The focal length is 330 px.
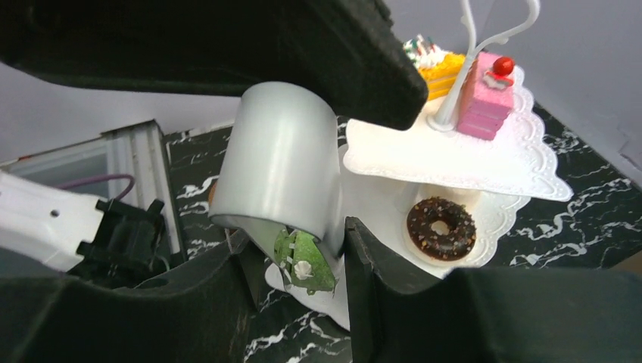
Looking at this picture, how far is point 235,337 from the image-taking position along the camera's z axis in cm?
8.6

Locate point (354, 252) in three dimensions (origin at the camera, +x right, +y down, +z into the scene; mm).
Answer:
(10, 21, 100)

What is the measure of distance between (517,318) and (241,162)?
0.059m

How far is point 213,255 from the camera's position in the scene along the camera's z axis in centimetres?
9.6

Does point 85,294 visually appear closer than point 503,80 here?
Yes

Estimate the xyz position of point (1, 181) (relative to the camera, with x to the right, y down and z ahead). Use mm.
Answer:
(-269, -3, 274)

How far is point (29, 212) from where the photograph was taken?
279mm

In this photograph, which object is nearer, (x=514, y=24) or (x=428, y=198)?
(x=428, y=198)

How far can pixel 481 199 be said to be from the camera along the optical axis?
1.124 ft

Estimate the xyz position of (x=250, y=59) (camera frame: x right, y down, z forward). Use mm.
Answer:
(-13, -23, 60)

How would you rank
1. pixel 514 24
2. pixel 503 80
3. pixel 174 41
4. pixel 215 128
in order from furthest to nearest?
1. pixel 514 24
2. pixel 215 128
3. pixel 503 80
4. pixel 174 41

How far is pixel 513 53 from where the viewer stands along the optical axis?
2.289ft

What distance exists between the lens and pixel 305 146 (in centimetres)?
7.4

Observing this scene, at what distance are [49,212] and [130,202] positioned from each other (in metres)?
0.229

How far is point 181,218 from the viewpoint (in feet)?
1.628

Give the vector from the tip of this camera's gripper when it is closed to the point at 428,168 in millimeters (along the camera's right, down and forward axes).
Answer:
(79, -29, 70)

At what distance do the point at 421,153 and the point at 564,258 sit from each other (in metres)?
0.382

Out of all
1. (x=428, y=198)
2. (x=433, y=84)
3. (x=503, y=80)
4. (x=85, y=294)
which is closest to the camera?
(x=85, y=294)

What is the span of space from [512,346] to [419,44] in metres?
0.258

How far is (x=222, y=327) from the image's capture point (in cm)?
7.6

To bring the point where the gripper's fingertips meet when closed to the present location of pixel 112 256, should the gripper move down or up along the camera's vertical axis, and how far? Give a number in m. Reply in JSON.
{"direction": "down", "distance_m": 0.051}

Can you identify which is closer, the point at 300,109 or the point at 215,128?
the point at 300,109

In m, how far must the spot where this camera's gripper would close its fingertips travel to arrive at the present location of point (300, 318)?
0.304

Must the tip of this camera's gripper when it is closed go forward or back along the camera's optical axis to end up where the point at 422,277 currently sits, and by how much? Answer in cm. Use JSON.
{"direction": "back", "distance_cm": 7.1}

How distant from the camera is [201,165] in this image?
0.553m

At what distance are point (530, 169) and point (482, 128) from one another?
0.141 ft

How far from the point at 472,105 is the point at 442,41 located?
1.930 feet
